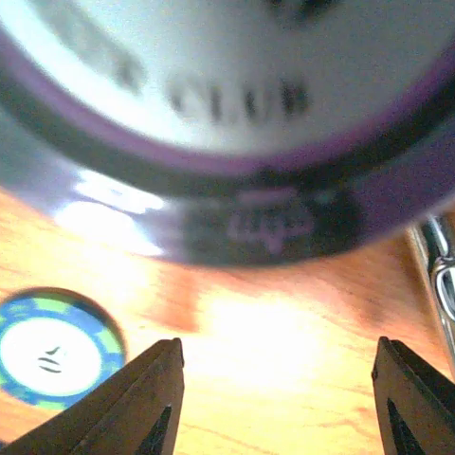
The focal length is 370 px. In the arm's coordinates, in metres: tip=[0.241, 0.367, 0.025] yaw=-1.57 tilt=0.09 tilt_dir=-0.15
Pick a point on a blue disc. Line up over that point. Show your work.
Blue disc: at (49, 346)
Going straight down, the gripper lands at: (278, 331)
Offset right in the picture ≈ -0.066 m
Offset up in the picture ≈ -0.004 m
Picture right, in the arm's axes = (cos(yaw), sin(yaw)) = (cos(-1.57), sin(-1.57)) = (0.001, -1.000)
Picture up, in the arm's axes = (-sin(yaw), cos(yaw)) = (1.000, 0.001)
Move = offset right × picture right + offset up × picture up = -0.066 × (0.001, -1.000) + (-0.004) × (1.000, 0.001) = (-0.004, 0.066) m
Target = tip + move = (0.241, 0.367) + (-0.004, 0.066) = (0.237, 0.433) m
Distance to move = √((-0.004)² + 0.066²) = 0.066 m
Lined up to begin with (within 0.02 m)? 0.066 ≥ 0.02, so no
